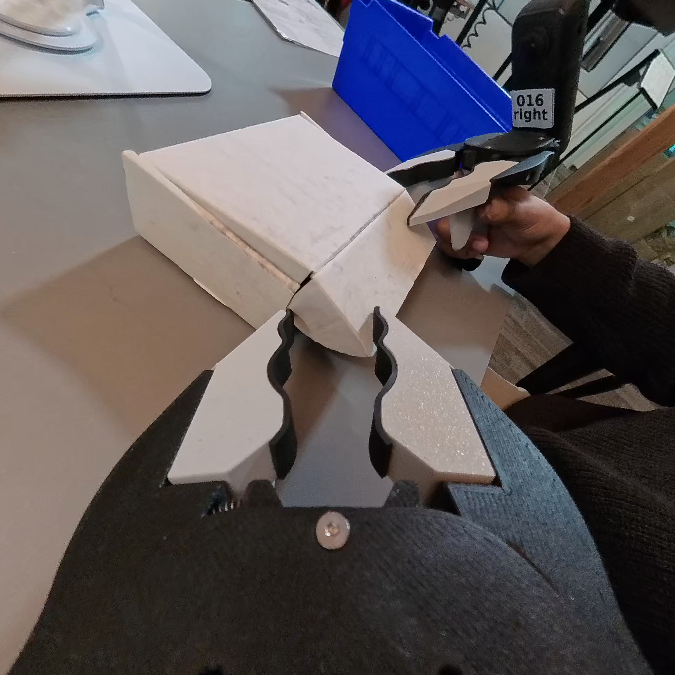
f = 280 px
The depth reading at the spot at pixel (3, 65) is nineteen centimetres.
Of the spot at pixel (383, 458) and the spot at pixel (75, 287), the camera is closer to the spot at pixel (383, 458).
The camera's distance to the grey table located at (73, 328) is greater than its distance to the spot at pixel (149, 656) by ten centimetres.
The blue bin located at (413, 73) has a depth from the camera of thirty-four centimetres.
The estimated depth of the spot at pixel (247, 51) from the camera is thirty-five centimetres.
